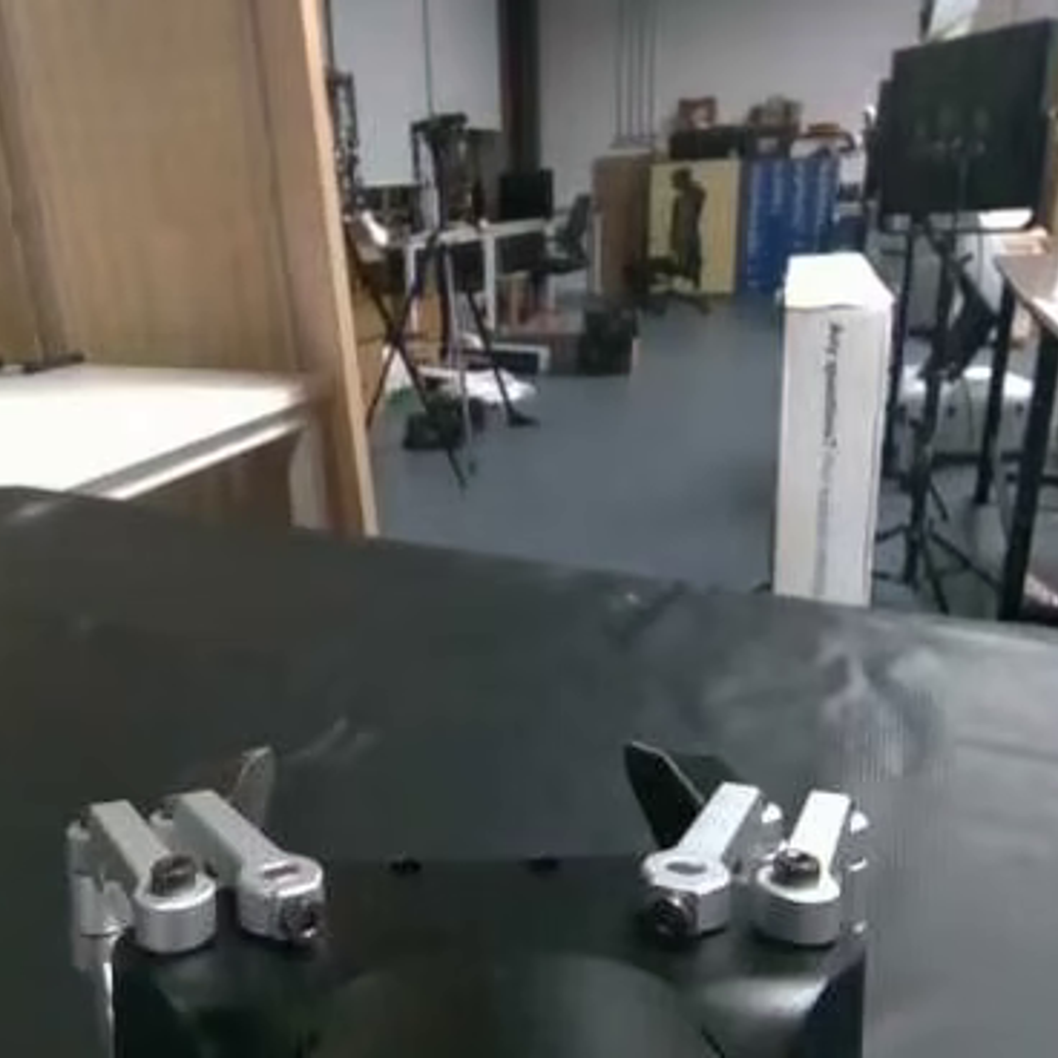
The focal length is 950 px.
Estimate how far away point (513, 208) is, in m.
6.04
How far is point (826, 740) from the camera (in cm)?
44.0
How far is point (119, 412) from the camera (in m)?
1.28
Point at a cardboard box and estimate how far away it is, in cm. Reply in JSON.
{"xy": [840, 303], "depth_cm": 108.6}
